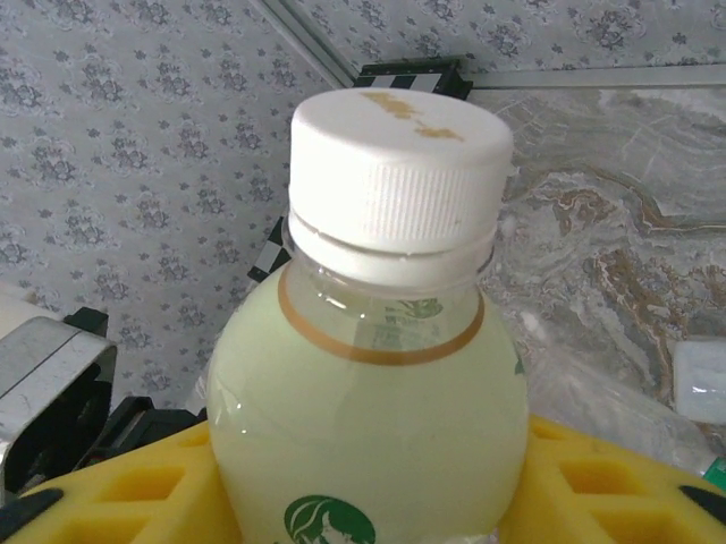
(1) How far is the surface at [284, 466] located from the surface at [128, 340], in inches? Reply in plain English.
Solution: The surface at [128, 340] lies at a distance from the surface at [284, 466] of about 26.9 inches.
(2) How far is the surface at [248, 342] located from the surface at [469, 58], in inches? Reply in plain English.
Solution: The surface at [469, 58] lies at a distance from the surface at [248, 342] of about 23.4 inches.
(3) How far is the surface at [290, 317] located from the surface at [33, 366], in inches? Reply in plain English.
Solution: The surface at [33, 366] lies at a distance from the surface at [290, 317] of about 3.4 inches.
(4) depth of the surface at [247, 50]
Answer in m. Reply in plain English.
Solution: In this image, the depth of the surface at [247, 50] is roughly 0.646 metres.
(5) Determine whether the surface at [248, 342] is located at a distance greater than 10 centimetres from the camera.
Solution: No.
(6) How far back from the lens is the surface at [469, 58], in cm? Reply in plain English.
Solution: The camera sees the surface at [469, 58] at a depth of 56.7 centimetres.
